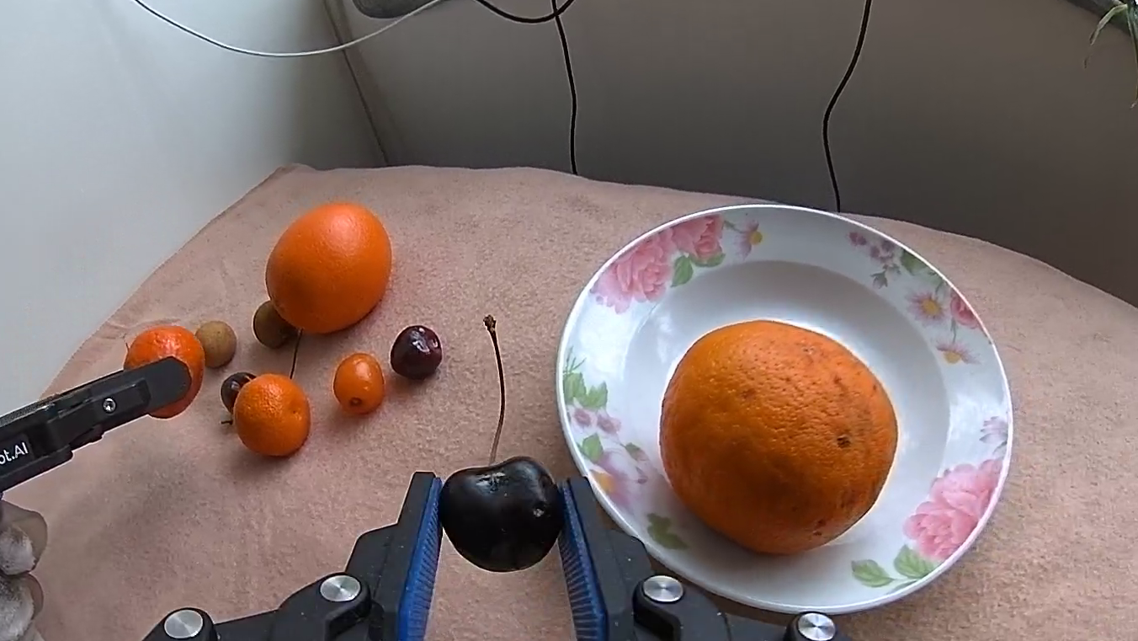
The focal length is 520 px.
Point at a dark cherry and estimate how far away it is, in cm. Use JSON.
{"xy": [417, 349], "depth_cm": 23.0}
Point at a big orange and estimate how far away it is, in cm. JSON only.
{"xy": [777, 433], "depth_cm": 11.0}
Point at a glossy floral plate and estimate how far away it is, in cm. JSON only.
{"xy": [815, 269], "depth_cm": 19.9}
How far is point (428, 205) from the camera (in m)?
0.342
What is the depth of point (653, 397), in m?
0.187
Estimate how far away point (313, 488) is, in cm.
20.9
